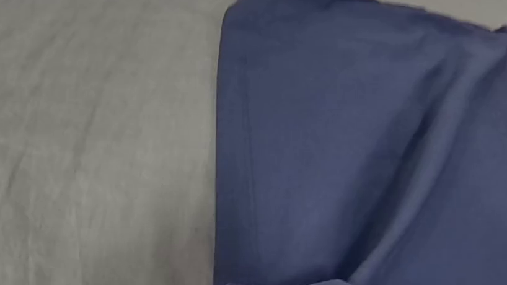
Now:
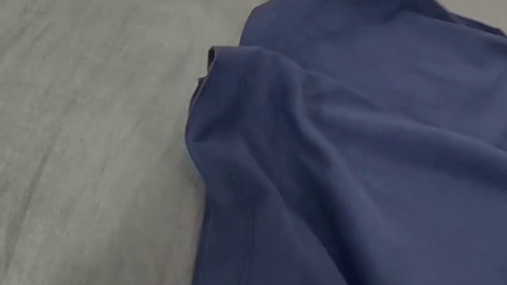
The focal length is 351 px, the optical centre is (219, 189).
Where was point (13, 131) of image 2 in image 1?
[66, 94]
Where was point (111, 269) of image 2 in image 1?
[157, 164]
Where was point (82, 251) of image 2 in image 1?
[134, 156]
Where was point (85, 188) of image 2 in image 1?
[129, 120]
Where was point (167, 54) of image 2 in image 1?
[171, 42]
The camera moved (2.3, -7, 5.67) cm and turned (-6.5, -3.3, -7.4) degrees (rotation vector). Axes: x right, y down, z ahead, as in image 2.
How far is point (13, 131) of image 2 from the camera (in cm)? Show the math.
Same point in image 1: (66, 94)
Lens distortion: too large to triangulate
Estimated depth ≈ 15.3 cm
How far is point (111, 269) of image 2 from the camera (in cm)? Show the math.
Same point in image 1: (157, 164)
Lens distortion: small
Corrected for the turn = (157, 164) rotated by (6.5, 3.3, 7.4) degrees = (183, 117)
Shift in y = 117 - 269 = -152 px
Pixels from centre = 117 - 189 = -72 px
Depth = (focal length * move down - pixels from centre * move ahead) / shift = (351 * (-7) - (-72) * 5.67) / (-152) = (-2457 - (-408.24)) / (-152) = -2048.76 / (-152) = 13.5 cm
